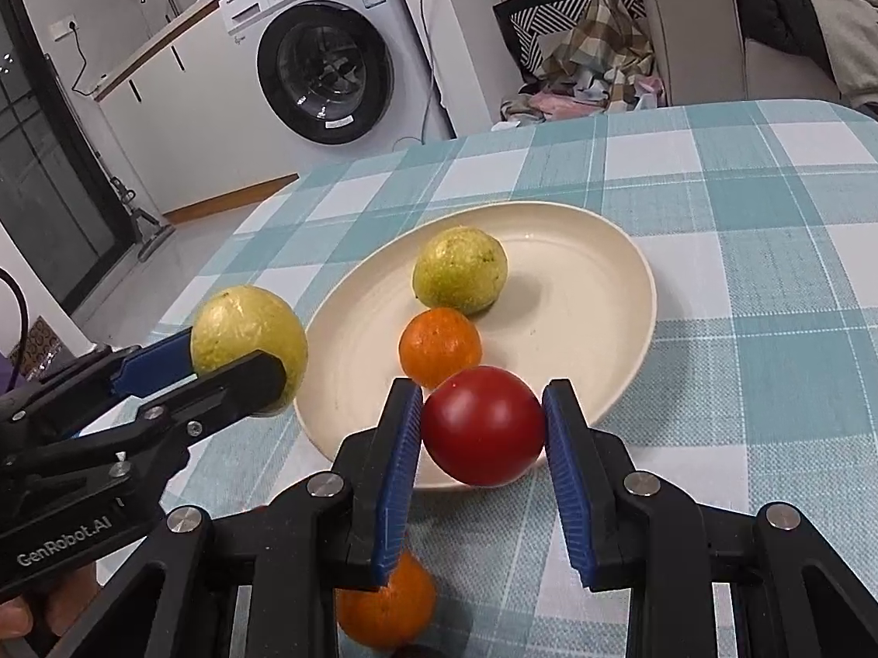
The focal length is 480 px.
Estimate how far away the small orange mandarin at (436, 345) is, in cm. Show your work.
True size ≈ 4.0 cm
Endpoints: (401, 366), (473, 325)
Size in the image = √((473 - 401)² + (366 - 325)²) = 83 px
Depth = focal length × true size / size in the image = 480 × 4.0 / 83 = 23.1 cm
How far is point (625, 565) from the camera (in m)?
0.064
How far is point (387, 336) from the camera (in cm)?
27.9
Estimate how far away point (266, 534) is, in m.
0.063
